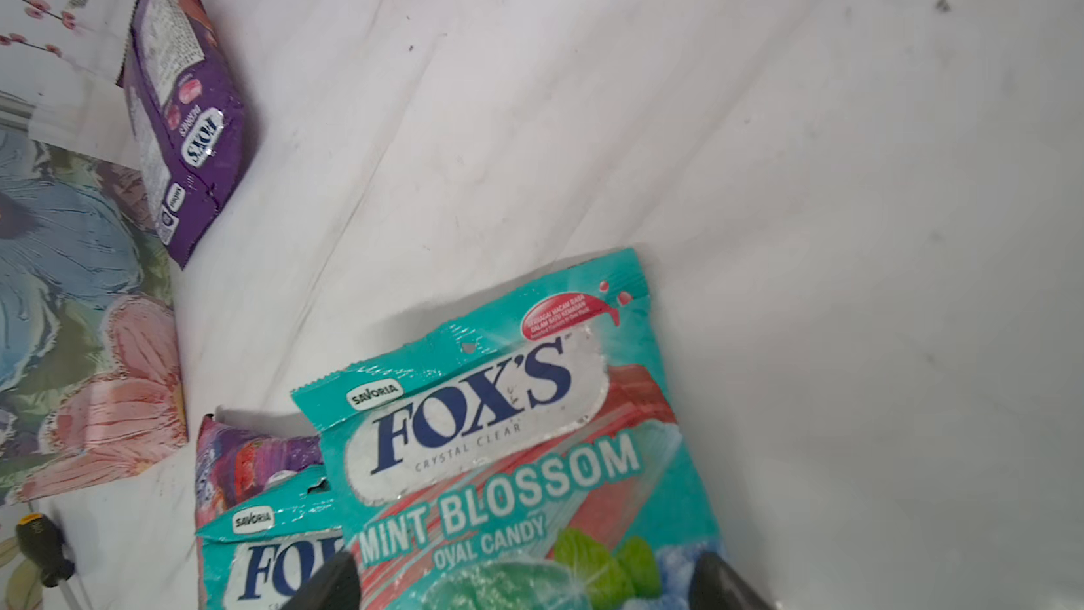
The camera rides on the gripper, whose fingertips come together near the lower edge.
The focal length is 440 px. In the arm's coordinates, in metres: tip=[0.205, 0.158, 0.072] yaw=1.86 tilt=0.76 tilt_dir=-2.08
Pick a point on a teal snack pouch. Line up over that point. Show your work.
Teal snack pouch: at (526, 520)
Spot straight below the gripper: (565, 538)
Error right in the image ~ -0.012 m
Error up in the image ~ 0.003 m
Image right, in the arm's axes = (cos(yaw), sin(yaw)) = (cos(1.86), sin(1.86)) = (-0.285, 0.958)
Image up, in the arm's axes = (-sin(yaw), cos(yaw)) = (-0.958, -0.285)
Move = error right * image right + error up * image up = -0.012 * (-0.285, 0.958) + 0.003 * (-0.958, -0.285) = (0.001, -0.012) m
Target = tip + move = (0.205, 0.158) + (0.001, -0.012) = (0.206, 0.146) m
Distance to move = sqrt(0.001**2 + (-0.012)**2) = 0.012 m
Lined up to begin with (within 0.02 m)? 0.012 < 0.02, so yes
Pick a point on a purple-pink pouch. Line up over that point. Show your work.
Purple-pink pouch: at (185, 105)
Spot straight below the gripper: (565, 538)
Error right in the image ~ -0.265 m
Error up in the image ~ 0.187 m
Image right, in the arm's axes = (cos(yaw), sin(yaw)) = (cos(1.86), sin(1.86)) = (-0.285, 0.958)
Image up, in the arm's axes = (-sin(yaw), cos(yaw)) = (-0.958, -0.285)
Move = error right * image right + error up * image up = -0.265 * (-0.285, 0.958) + 0.187 * (-0.958, -0.285) = (-0.104, -0.307) m
Target = tip + move = (0.205, 0.158) + (-0.104, -0.307) = (0.101, -0.149) m
Distance to move = sqrt((-0.104)**2 + (-0.307)**2) = 0.324 m
Lined up to begin with (within 0.02 m)? 0.324 >= 0.02, so no
